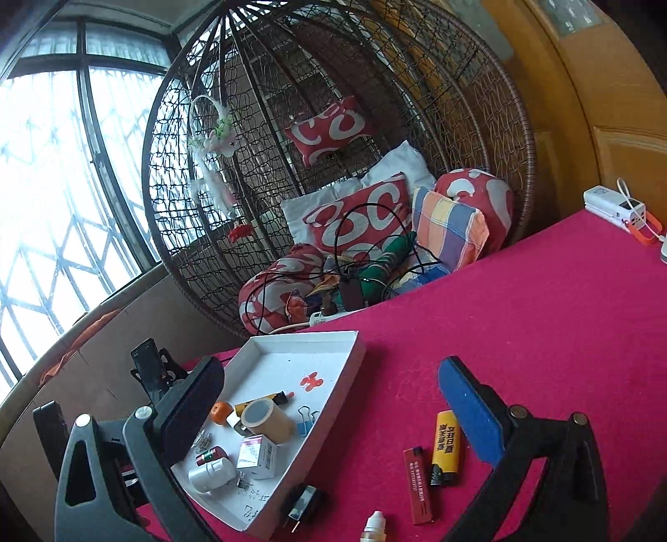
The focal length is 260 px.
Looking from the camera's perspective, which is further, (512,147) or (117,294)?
(117,294)

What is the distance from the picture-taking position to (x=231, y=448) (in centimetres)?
29.2

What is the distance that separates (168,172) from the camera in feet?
2.00

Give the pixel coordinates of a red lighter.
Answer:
(417, 484)

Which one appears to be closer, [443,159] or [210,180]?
[210,180]

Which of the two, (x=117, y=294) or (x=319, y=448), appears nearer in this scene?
(x=319, y=448)

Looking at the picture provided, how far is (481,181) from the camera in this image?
395 mm

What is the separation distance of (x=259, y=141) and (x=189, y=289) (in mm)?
638

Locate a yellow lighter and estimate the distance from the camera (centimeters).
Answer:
(445, 446), 17.4 centimeters

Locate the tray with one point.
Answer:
(342, 371)

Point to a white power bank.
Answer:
(613, 207)

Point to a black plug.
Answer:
(302,503)

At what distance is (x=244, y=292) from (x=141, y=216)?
69.6cm

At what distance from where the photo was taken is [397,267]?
641mm

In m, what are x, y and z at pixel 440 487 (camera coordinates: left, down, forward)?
(-0.092, 0.173, 0.150)

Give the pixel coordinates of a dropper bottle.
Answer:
(373,528)

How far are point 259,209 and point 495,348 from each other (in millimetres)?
895

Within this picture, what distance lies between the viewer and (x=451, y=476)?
14.8 centimetres

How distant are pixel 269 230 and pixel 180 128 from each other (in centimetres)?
49.9

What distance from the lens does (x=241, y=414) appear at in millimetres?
306

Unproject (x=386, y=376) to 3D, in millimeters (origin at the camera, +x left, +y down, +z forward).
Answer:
(-71, 119, 305)

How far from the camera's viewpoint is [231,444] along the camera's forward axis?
0.30 m

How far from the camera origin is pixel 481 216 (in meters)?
0.37
